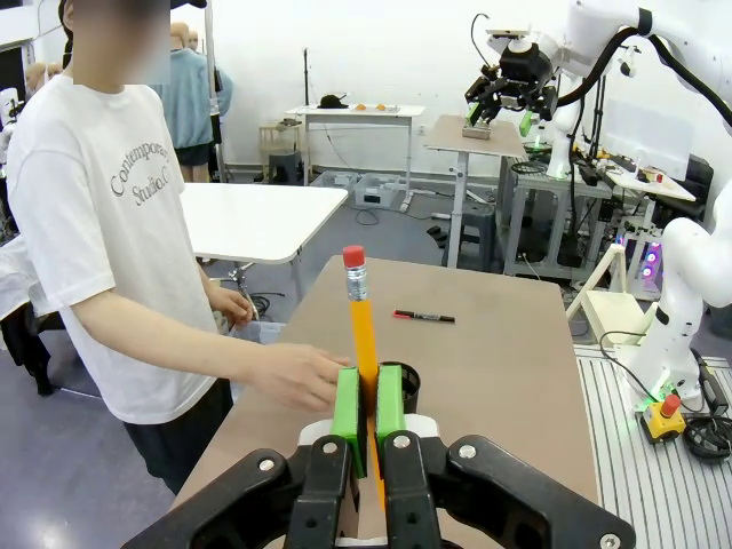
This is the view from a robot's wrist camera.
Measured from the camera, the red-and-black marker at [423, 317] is 875mm away.
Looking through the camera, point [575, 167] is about 2359mm away.
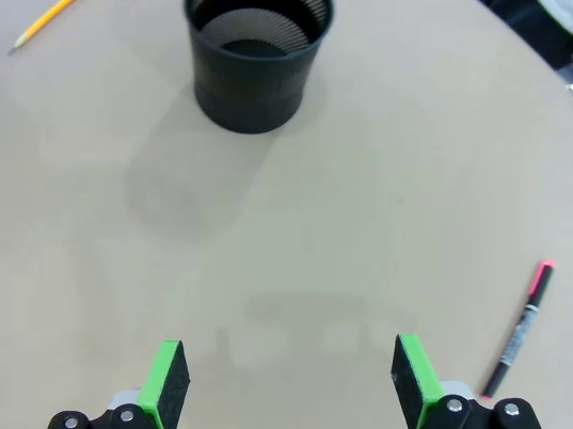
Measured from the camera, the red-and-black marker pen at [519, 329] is 271mm away.
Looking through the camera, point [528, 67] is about 334mm away.
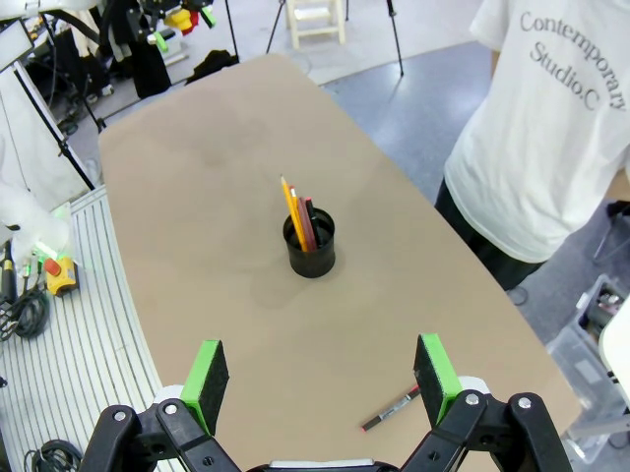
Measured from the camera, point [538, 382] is 497mm away.
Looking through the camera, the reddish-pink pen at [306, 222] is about 572mm away.
